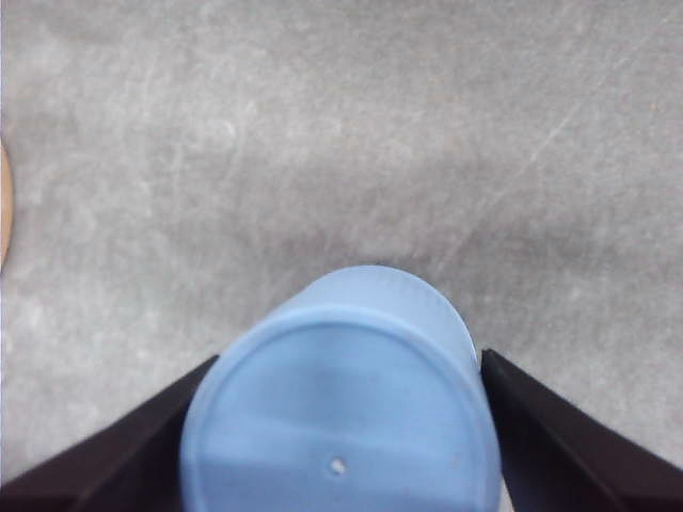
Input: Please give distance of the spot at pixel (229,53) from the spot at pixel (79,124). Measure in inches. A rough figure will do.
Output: About 3 in.
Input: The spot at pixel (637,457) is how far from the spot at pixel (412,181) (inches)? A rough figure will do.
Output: About 5 in.
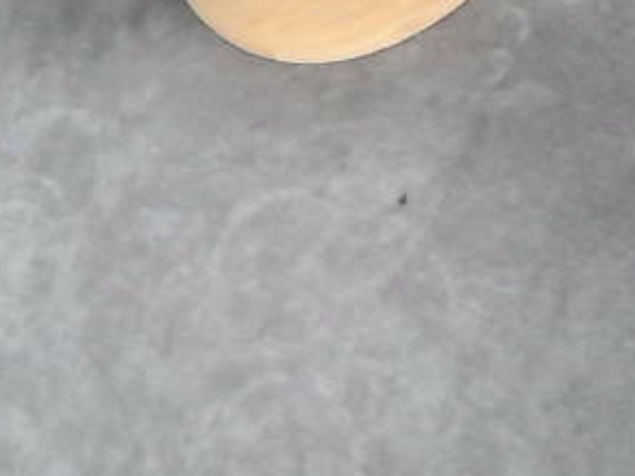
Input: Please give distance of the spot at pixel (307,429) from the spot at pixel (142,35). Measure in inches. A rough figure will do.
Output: About 6 in.
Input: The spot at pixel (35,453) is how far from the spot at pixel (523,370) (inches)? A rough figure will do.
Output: About 7 in.
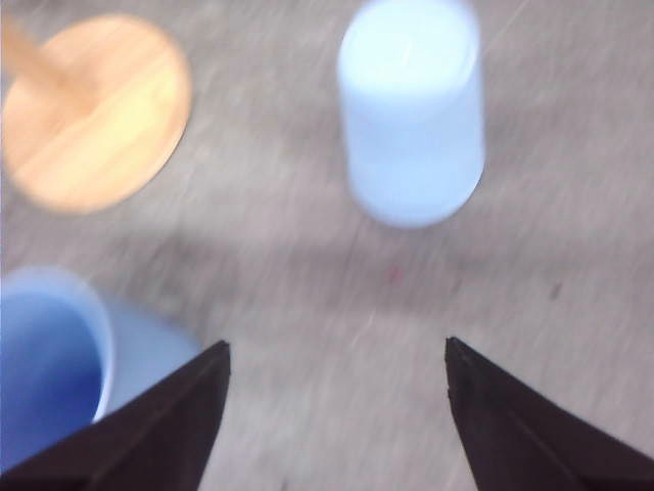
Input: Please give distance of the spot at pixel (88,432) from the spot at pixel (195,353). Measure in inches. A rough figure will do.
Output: About 8 in.
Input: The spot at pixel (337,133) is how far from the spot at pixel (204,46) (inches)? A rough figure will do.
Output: About 5 in.
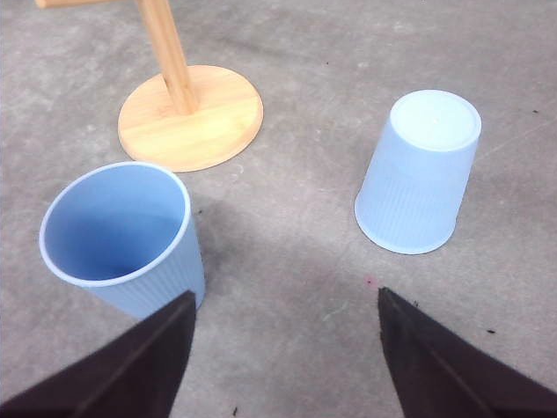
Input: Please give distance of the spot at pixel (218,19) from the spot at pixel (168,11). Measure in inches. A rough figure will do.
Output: About 9 in.
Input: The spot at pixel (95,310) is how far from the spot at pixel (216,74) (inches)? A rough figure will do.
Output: About 11 in.
